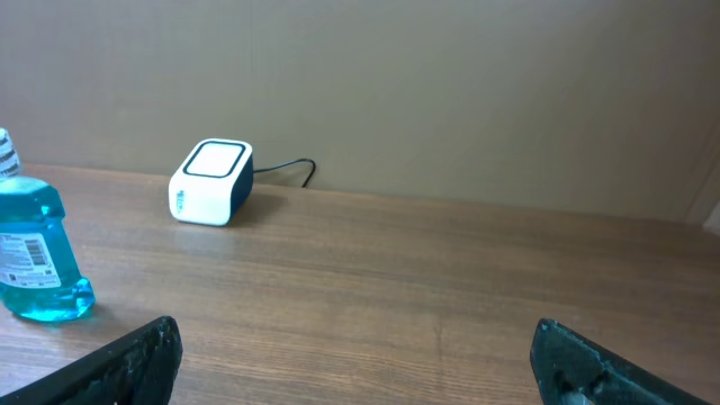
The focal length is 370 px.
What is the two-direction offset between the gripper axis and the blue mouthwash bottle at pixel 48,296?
Left 27.5 cm / down 14.0 cm.
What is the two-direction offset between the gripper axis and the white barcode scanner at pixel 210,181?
Left 20.0 cm / down 11.0 cm.
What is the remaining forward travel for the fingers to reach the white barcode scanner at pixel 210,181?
38.7 cm.
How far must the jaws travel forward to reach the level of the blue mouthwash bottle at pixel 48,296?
18.4 cm.
